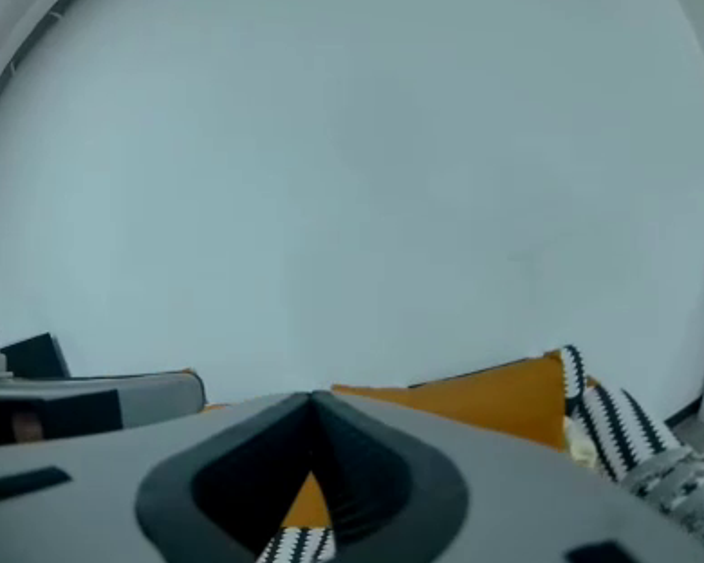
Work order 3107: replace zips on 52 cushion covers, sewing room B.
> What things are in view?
An orange cushion, black-and-white patterned fabric, a grey padded item with dark trim, a dark flat object and the gripper are in view against a plain wall.
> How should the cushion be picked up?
Pinch a corner or edge gently.
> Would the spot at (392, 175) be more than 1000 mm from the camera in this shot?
No.
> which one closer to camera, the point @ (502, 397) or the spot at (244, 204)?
The point @ (502, 397) is nearer the lens.
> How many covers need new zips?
The work order lists 52 cushion covers.
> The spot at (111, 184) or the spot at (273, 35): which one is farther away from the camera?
The spot at (111, 184) is the more distant one.
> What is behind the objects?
A plain, pale wall.
